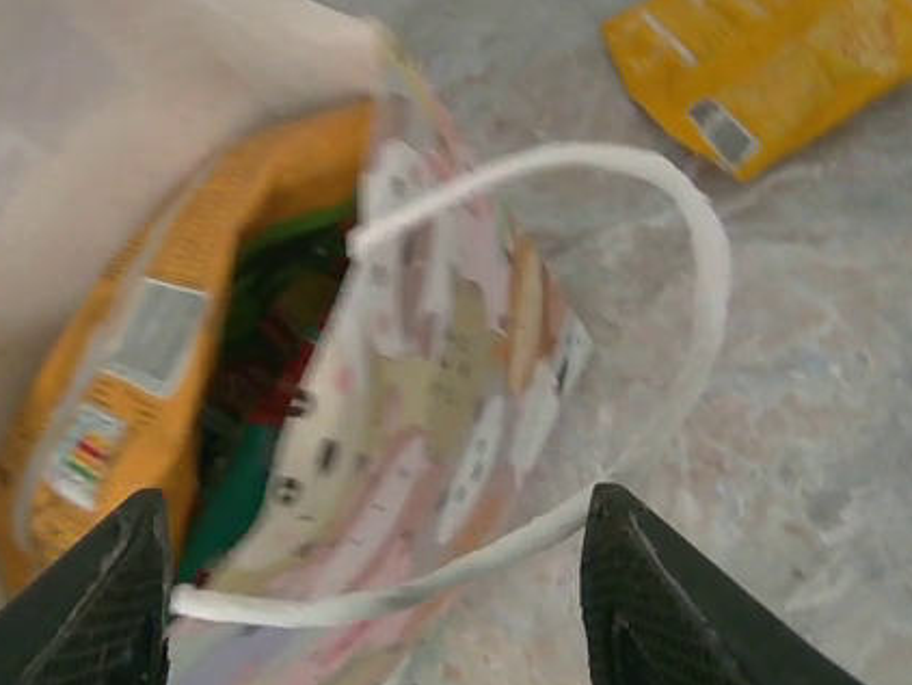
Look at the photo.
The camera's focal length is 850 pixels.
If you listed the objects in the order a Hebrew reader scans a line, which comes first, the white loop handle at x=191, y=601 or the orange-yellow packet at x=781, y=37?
the orange-yellow packet
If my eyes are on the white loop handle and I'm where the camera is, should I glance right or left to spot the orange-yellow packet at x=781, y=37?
right
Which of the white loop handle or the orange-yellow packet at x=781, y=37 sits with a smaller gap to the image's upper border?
the orange-yellow packet
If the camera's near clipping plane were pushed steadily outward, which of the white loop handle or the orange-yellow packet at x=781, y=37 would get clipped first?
the white loop handle
